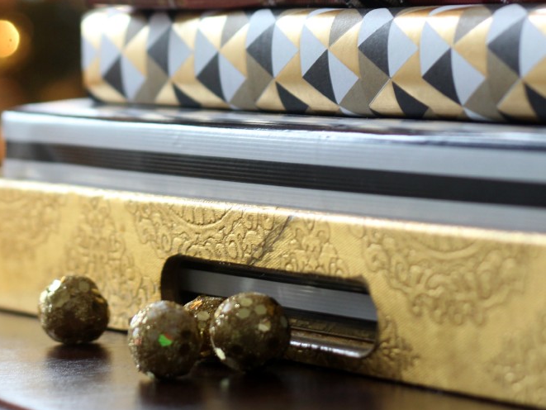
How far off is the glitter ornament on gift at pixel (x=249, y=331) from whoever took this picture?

53.1 centimeters.

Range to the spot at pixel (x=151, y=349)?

53.2 centimeters.

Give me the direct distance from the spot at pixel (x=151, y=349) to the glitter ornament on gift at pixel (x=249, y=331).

3.4 centimeters.

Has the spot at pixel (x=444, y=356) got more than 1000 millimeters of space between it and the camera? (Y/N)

N.

